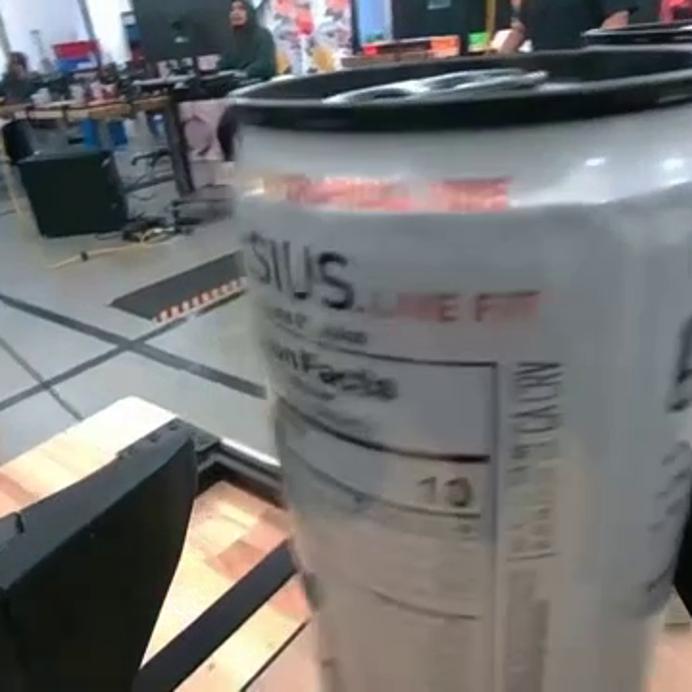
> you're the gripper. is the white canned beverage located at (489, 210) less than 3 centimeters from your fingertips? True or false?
False
